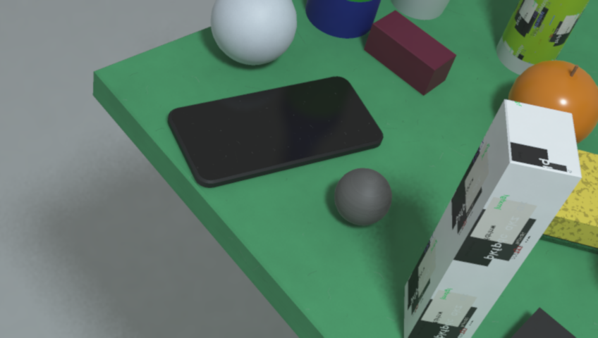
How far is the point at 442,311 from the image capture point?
53.8cm

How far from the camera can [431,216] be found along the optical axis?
0.644m

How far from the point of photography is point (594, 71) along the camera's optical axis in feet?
2.588

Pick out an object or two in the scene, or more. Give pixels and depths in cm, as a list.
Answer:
- ball (362, 196): 59.7 cm
- block (409, 52): 71.1 cm

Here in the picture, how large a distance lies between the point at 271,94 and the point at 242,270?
14.3 centimetres

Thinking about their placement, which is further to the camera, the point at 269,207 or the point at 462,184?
the point at 269,207

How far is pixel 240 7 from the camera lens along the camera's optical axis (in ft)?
2.162

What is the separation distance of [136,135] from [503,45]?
32.4 centimetres

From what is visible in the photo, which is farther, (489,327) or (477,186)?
(489,327)

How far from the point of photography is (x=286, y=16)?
67.0 cm

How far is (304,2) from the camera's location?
77.1 centimetres

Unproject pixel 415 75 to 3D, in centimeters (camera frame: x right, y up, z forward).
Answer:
(9.3, 7.5, 71.9)

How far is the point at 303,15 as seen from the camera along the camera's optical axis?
0.759 meters

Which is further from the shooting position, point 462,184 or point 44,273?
point 44,273

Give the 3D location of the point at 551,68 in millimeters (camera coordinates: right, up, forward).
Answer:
(192, 76, 679)

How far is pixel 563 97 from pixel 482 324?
0.188 metres

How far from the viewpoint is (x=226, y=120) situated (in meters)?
0.654

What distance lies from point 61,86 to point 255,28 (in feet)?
3.569
